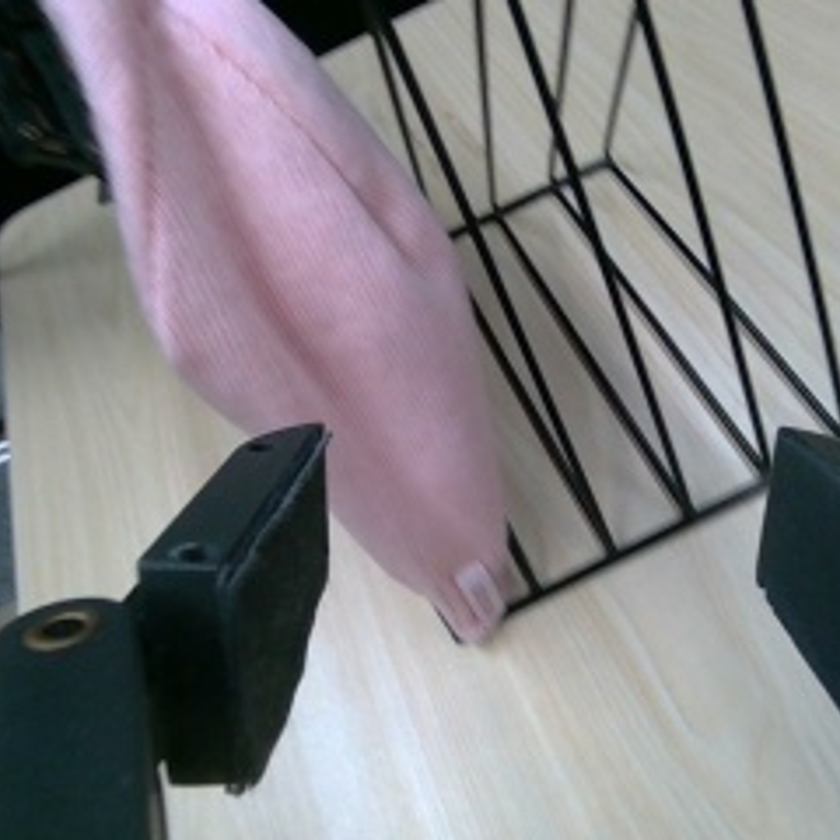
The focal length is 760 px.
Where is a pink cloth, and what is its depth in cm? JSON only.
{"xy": [288, 250], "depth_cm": 17.2}
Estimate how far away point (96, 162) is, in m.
0.285
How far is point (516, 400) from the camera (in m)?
0.324
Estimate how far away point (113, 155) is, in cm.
15.7
